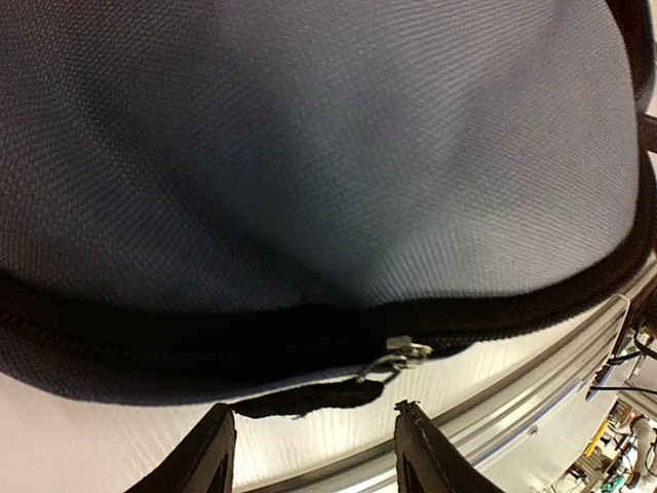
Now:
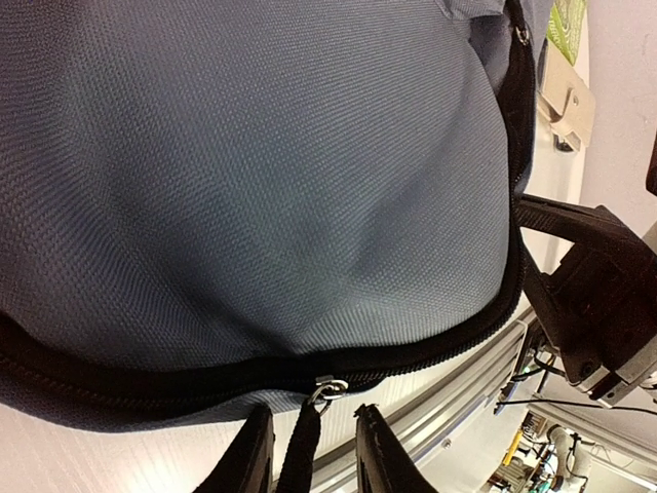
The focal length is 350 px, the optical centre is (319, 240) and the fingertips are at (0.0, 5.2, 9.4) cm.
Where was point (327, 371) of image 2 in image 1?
[403, 331]
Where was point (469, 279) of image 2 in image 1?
[600, 204]
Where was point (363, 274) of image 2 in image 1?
[460, 177]
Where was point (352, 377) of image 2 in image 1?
[438, 340]
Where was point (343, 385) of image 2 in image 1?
[424, 350]
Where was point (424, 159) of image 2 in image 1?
[529, 42]
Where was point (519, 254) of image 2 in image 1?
[651, 183]
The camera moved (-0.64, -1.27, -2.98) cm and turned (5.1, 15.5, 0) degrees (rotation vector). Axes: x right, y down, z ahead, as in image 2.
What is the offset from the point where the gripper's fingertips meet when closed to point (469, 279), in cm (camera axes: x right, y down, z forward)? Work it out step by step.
In image 1: (600, 204)
Lens distortion: too large to triangulate
Estimated depth ≈ 10.9 cm
Right of the camera ≈ 5.0 cm
Down from the camera ≈ 1.3 cm
Offset = (right, down, depth) - fingertips = (5.0, 1.3, 10.9) - (0.0, 5.2, 9.4) = (5.0, -3.9, 1.5) cm
Would closing now pinch that exact spot? no
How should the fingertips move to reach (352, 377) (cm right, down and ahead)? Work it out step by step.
In image 1: (438, 340)
Lens distortion: too large to triangulate
Estimated depth ≈ 10.0 cm
Right of the camera ≈ 1.0 cm
Down from the camera ≈ 4.1 cm
Offset = (right, down, depth) - fingertips = (1.0, 4.1, 10.0) - (0.0, 5.2, 9.4) = (1.0, -1.1, 0.6) cm
Would closing now pinch that exact spot? maybe
